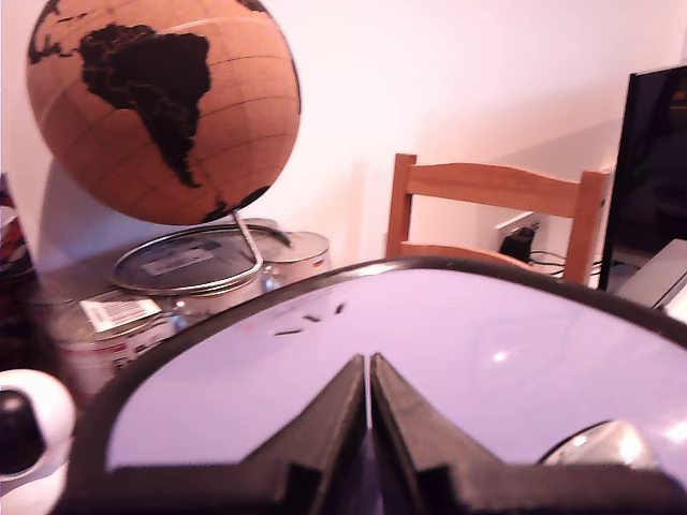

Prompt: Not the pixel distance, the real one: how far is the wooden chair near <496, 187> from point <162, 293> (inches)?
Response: 17.9

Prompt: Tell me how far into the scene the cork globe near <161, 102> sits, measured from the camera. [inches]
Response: 14.4

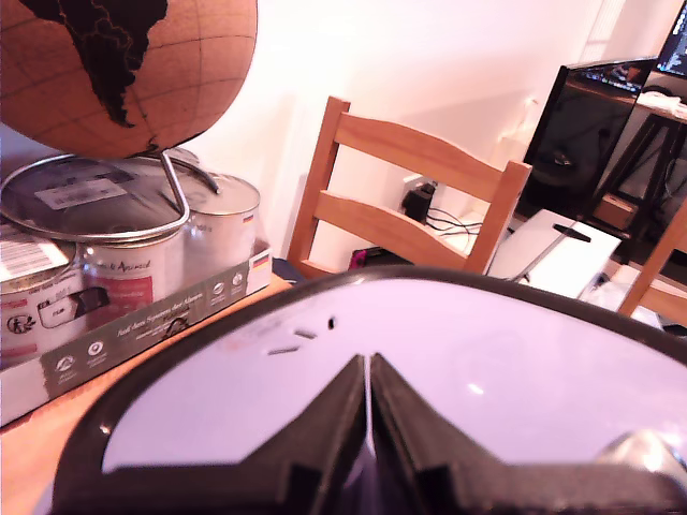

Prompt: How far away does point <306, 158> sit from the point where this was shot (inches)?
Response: 34.3

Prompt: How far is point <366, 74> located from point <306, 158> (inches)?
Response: 7.6

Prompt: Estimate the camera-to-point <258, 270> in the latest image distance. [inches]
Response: 21.8

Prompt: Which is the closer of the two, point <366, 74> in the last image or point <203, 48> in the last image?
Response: point <203, 48> in the last image

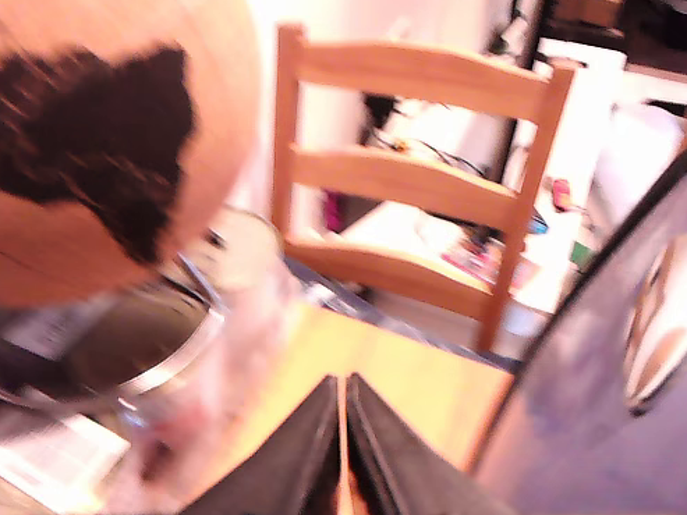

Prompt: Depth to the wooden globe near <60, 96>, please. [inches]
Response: 9.3

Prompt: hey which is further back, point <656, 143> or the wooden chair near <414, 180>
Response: point <656, 143>

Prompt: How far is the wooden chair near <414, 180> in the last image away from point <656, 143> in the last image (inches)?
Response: 49.9

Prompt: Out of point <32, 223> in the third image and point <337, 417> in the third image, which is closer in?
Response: point <337, 417> in the third image

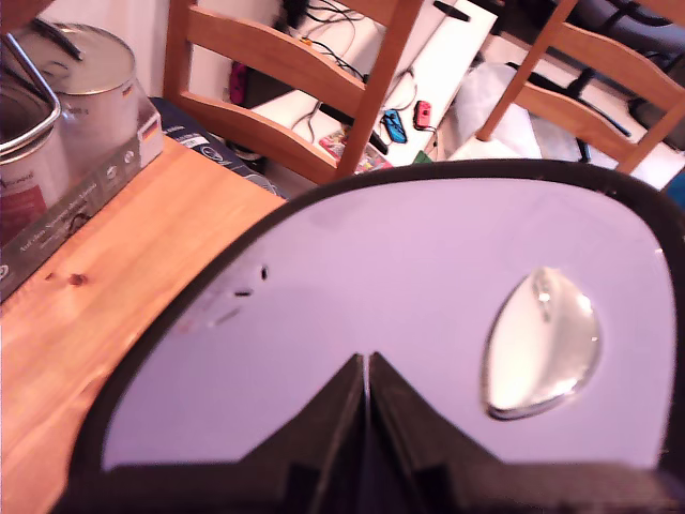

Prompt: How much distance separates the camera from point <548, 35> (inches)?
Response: 37.8

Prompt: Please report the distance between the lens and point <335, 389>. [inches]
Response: 4.2

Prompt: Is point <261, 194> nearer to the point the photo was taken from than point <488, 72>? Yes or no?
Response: Yes.

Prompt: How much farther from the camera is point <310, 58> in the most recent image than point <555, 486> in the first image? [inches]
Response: 24.3

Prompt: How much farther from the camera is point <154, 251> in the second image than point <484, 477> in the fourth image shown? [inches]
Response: 14.3

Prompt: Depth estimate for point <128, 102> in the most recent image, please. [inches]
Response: 17.4

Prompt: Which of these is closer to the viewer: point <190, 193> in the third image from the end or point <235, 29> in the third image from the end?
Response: point <235, 29> in the third image from the end

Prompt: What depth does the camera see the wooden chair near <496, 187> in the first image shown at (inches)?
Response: 26.4

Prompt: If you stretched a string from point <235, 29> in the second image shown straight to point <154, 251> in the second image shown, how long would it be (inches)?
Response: 7.6

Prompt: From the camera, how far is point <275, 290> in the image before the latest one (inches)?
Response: 20.1

